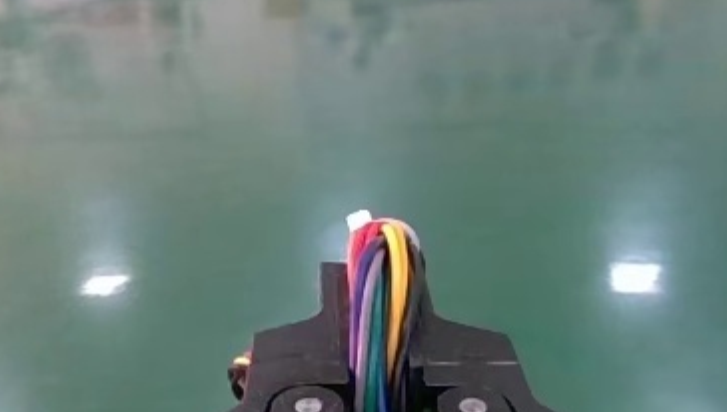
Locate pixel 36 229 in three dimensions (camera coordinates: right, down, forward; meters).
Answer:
(-1.060, 0.076, 2.769)

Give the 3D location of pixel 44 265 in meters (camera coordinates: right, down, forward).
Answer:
(-0.959, 0.178, 2.561)

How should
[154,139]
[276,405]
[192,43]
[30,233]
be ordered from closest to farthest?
1. [276,405]
2. [30,233]
3. [154,139]
4. [192,43]

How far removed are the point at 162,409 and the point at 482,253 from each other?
100.7cm

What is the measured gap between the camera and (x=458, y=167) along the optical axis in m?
2.955

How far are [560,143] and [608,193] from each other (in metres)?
0.384

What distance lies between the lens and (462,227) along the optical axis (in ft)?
8.566

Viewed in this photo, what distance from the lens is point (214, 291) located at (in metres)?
2.399

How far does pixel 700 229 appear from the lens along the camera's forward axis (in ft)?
8.164

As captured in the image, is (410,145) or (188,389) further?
(410,145)

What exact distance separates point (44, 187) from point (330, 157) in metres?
1.009

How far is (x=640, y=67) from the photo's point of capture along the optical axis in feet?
11.697

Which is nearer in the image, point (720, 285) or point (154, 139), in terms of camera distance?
point (720, 285)

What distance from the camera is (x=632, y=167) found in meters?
2.841

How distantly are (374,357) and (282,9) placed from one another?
462.3 cm

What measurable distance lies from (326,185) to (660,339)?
124.4 centimetres

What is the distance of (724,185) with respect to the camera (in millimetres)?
2690

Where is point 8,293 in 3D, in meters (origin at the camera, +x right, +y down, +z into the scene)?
(-1.019, 0.250, 2.433)

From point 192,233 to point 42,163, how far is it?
865 mm

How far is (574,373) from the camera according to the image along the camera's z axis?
2006 millimetres

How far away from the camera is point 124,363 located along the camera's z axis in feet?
6.968

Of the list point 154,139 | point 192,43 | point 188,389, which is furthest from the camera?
point 192,43

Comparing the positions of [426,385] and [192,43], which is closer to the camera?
[426,385]
